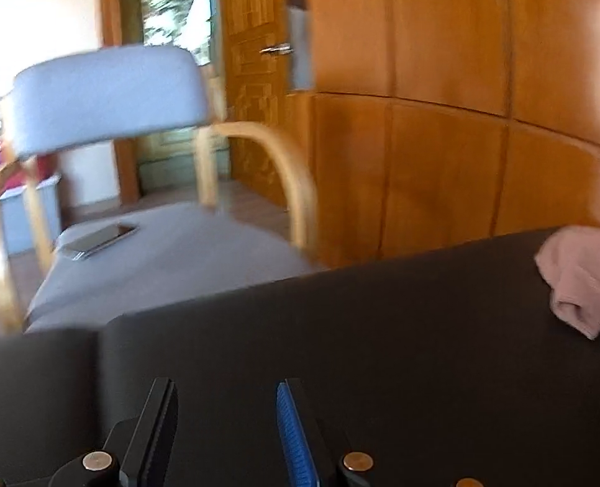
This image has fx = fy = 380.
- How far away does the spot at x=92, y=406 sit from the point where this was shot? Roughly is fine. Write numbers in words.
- two hundred twenty-four millimetres
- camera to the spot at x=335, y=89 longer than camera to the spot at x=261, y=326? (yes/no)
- yes
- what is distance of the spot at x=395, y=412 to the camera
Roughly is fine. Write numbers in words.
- two hundred thirty-seven millimetres
